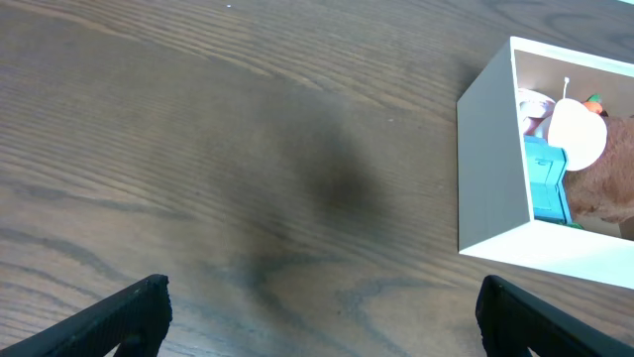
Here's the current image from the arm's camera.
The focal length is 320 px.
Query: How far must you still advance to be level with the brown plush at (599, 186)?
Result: Estimated 19.1 centimeters.
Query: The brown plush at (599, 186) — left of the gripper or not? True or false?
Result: False.
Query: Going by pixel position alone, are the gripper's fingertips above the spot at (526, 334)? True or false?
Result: True.
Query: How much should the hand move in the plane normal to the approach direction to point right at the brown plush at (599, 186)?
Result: The gripper should go 25.9 centimeters right and 6.3 centimeters down.
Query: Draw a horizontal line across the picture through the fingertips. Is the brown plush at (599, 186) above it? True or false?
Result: True.
